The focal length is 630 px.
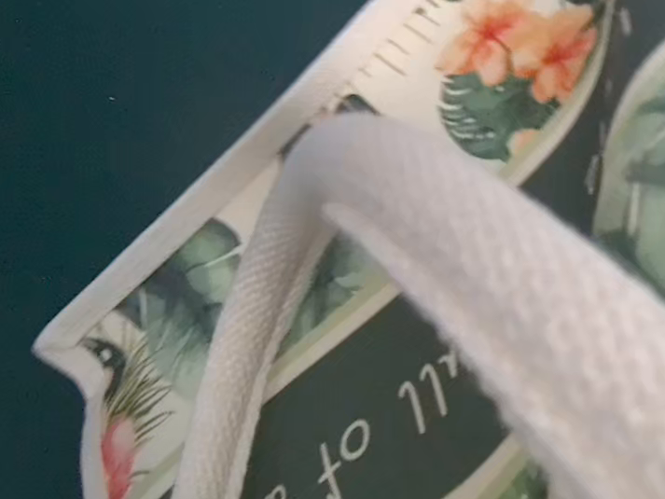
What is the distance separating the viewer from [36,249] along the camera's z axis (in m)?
0.386

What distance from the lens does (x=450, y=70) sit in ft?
0.492

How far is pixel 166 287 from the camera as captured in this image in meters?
0.228

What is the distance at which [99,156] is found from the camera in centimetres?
42.3

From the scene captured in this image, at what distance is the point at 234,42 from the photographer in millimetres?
499

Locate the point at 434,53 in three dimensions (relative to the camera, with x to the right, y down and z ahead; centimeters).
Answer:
(2.5, -4.3, 15.1)

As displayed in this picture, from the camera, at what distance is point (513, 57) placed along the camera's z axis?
14.1 cm

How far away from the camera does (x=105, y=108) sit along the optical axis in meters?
0.441

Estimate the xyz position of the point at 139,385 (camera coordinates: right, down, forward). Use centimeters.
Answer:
(-5.7, 4.2, 22.9)

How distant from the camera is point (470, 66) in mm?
147
